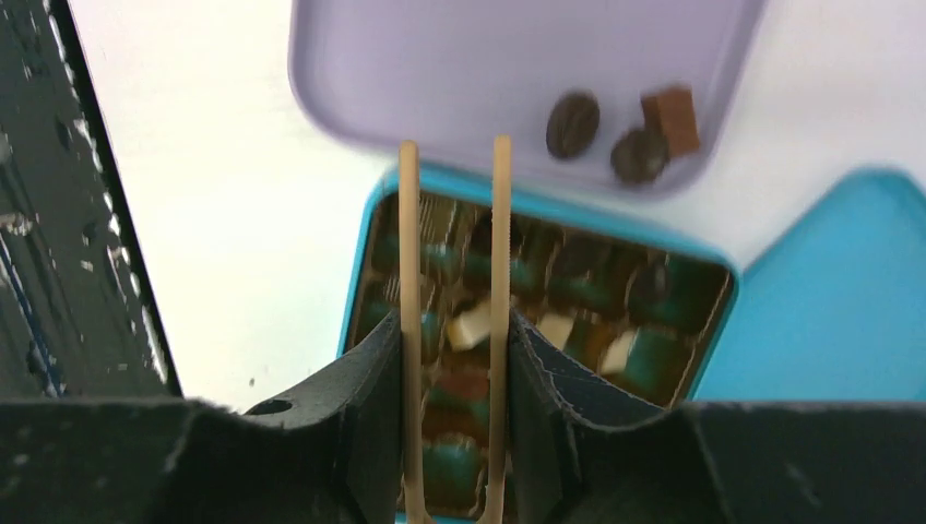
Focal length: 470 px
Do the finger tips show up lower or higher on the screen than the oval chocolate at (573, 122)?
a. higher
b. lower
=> b. lower
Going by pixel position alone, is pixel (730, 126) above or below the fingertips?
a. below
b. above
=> b. above
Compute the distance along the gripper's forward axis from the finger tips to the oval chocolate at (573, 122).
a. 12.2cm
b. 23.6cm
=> a. 12.2cm
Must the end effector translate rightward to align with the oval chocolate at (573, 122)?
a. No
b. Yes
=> b. Yes
